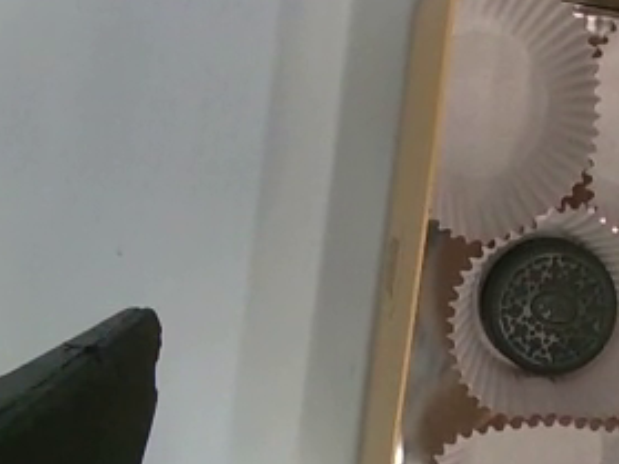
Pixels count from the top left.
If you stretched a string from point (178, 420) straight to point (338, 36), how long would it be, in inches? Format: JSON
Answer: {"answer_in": 5.4}
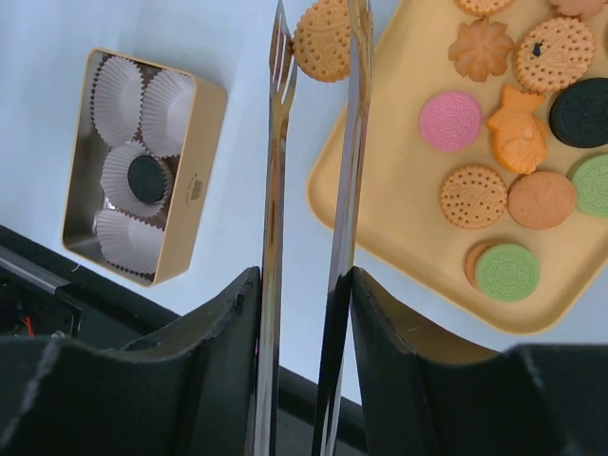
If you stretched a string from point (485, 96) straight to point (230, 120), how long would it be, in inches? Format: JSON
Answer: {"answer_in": 8.4}
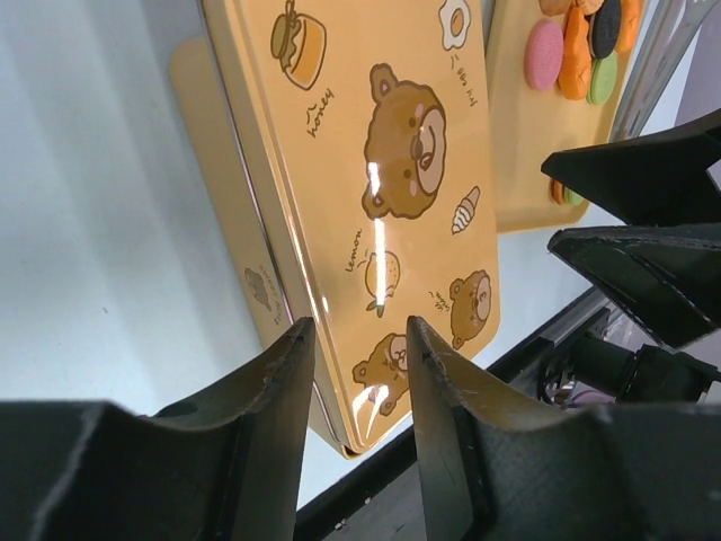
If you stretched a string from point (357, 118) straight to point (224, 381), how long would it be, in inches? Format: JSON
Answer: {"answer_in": 3.8}
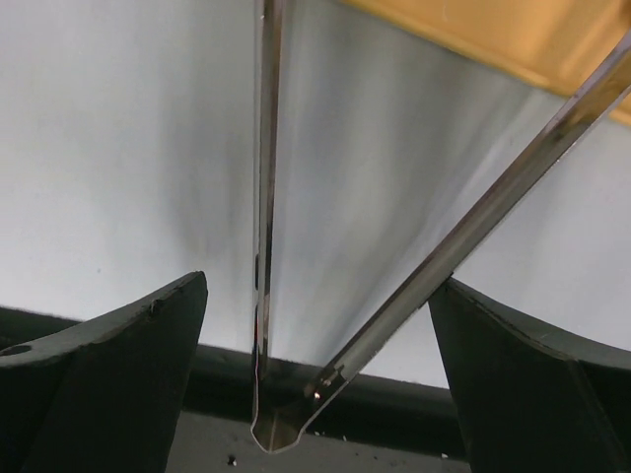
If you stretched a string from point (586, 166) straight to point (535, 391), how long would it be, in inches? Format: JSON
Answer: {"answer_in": 3.8}
